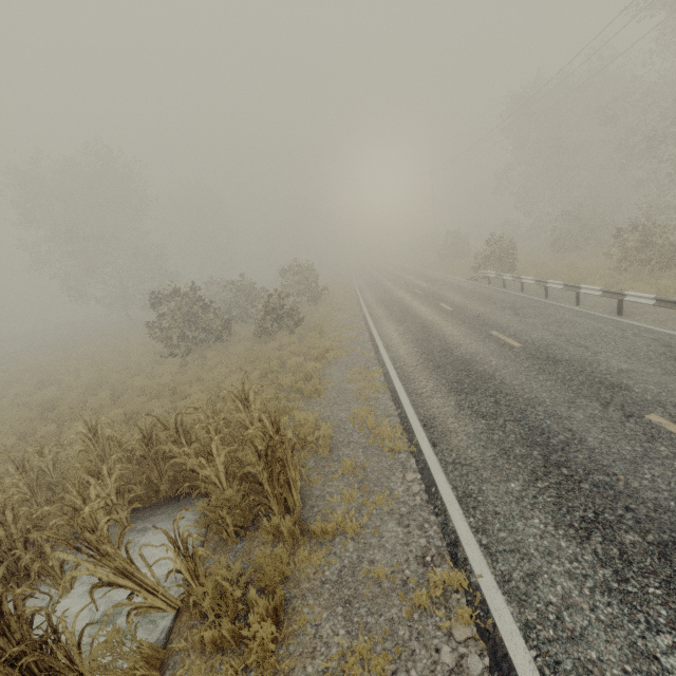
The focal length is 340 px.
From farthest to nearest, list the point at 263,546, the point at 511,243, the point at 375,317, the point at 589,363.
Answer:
the point at 511,243
the point at 375,317
the point at 589,363
the point at 263,546

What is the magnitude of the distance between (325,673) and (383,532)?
1.70 metres

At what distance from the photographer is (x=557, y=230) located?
26.6 m

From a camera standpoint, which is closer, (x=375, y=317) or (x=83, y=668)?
(x=83, y=668)

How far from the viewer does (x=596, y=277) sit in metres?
16.6

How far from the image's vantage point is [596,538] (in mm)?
3789

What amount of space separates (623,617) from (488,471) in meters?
2.17

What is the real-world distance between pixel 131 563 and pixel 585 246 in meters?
33.2

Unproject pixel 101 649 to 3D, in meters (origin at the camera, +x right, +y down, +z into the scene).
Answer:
(-2.56, 3.37, 3.66)

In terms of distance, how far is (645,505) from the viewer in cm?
403

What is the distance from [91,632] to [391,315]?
14.5 m

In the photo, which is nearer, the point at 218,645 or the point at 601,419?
the point at 218,645

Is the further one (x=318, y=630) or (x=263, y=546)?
(x=263, y=546)

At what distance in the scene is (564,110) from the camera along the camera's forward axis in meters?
30.8

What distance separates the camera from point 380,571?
4.09 m

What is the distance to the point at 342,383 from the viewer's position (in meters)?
10.1

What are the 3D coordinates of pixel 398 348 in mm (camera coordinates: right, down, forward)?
(2103, 347, 11703)

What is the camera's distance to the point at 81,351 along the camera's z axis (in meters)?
23.9

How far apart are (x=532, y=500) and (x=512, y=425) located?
1820mm

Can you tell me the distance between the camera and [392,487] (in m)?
5.50

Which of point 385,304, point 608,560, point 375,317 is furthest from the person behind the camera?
point 385,304

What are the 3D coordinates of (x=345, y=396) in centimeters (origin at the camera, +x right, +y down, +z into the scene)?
(22, 159, 918)
